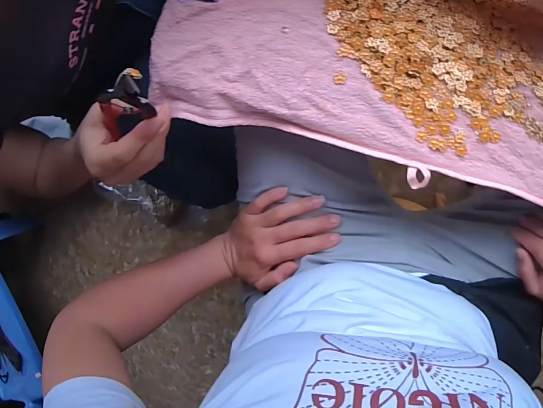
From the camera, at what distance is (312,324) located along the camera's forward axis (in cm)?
28.9

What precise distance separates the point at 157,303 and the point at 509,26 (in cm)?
46.0

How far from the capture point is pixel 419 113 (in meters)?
0.28

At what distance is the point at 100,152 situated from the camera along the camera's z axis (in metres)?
0.26

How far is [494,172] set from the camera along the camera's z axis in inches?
10.60

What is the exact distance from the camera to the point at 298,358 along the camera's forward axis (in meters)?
0.22

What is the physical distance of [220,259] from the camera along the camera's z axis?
16.82 inches

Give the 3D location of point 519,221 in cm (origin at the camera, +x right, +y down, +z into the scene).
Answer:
(27.4, 2.7, 33.0)

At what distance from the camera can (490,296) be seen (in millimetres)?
321

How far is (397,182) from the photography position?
0.77 meters

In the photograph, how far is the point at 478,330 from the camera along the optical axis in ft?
0.92

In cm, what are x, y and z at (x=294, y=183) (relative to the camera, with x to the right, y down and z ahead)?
(2.4, -2.2, 38.2)

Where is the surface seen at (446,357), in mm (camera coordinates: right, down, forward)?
(120, 116, 220)

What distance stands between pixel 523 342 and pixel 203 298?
31.83 inches

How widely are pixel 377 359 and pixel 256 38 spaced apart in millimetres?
280

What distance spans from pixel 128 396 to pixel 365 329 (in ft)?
0.64
